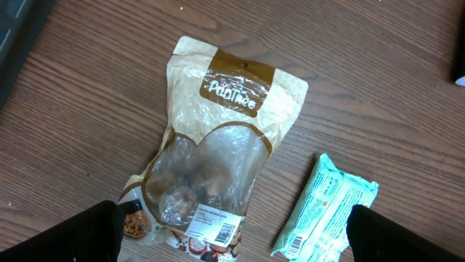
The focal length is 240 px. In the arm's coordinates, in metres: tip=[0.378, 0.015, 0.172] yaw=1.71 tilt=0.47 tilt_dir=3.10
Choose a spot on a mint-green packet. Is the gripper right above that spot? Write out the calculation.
Mint-green packet: at (312, 241)
Where the gripper would land: (219, 165)
Gap right in the image ≈ 0.106 m
Gap up in the image ≈ -0.087 m
Image right, in the arm's axes = (cos(yaw), sin(yaw)) = (cos(1.71), sin(1.71)) = (-0.139, 0.990)
Image up, in the arm's axes = (-sin(yaw), cos(yaw)) = (-0.990, -0.139)
Move = gap right × image right + gap up × image up = 0.106 × (-0.139, 0.990) + (-0.087) × (-0.990, -0.139) = (0.071, 0.117) m
New position = tip + move = (0.378, 0.015) + (0.071, 0.117) = (0.449, 0.132) m
Length of the move = √(0.071² + 0.117²) = 0.137 m
Lined up (within 0.02 m)? 0.137 ≥ 0.02, so no
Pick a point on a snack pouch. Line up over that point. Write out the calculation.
Snack pouch: at (236, 98)
Where the gripper would land: (219, 165)
Gap right in the image ≈ 0.018 m
Gap up in the image ≈ 0.070 m
Image right, in the arm's axes = (cos(yaw), sin(yaw)) = (cos(1.71), sin(1.71)) = (-0.139, 0.990)
Image up, in the arm's axes = (-sin(yaw), cos(yaw)) = (-0.990, -0.139)
Move = gap right × image right + gap up × image up = 0.018 × (-0.139, 0.990) + 0.070 × (-0.990, -0.139) = (-0.072, 0.008) m
New position = tip + move = (0.378, 0.015) + (-0.072, 0.008) = (0.306, 0.023) m
Length of the move = √((-0.072)² + 0.008²) = 0.072 m
Lined up already (within 0.02 m)? 0.072 ≥ 0.02, so no
